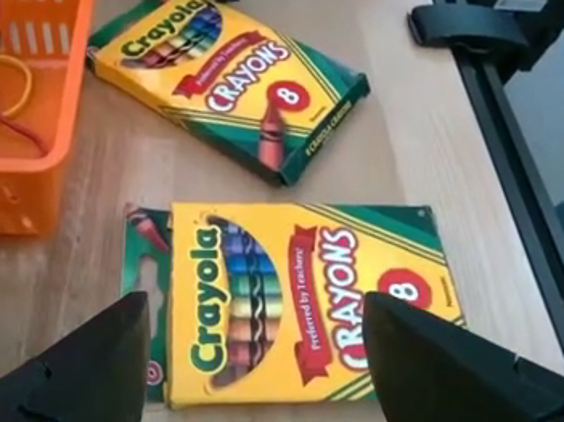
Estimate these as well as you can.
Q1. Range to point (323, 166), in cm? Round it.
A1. roughly 22 cm

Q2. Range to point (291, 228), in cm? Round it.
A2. roughly 19 cm

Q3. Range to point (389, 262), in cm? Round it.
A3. roughly 19 cm

